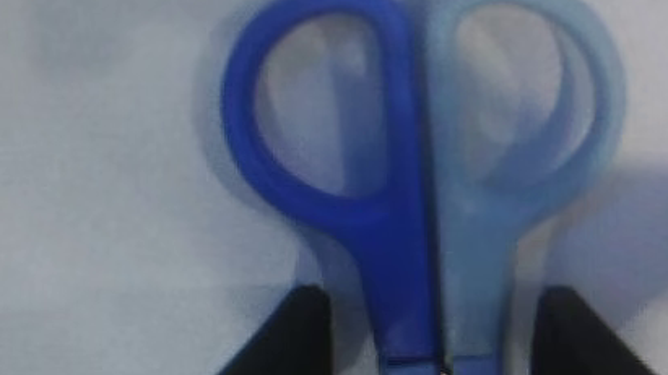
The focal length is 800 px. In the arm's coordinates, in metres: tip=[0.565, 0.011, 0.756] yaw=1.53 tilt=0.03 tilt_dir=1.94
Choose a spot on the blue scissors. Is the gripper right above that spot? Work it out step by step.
Blue scissors: pixel (431, 241)
Where the gripper would land: (430, 344)
Offset right in the picture: about 0.000 m
Offset up in the picture: about 0.020 m
Picture right, in the arm's axes = (cos(yaw), sin(yaw)) = (cos(1.53), sin(1.53)) = (0.041, 0.999)
Picture up, in the arm's axes = (-sin(yaw), cos(yaw)) = (-0.999, 0.041)
Move = offset right * picture right + offset up * picture up = 0.000 * (0.041, 0.999) + 0.020 * (-0.999, 0.041) = (-0.020, 0.001) m
Goal = tip + move = (0.565, 0.011) + (-0.020, 0.001) = (0.545, 0.012) m
Length of the move = sqrt((-0.020)^2 + 0.001^2) = 0.02002 m
Lined up (within 0.02 m)? 0.02002 >= 0.02, so no
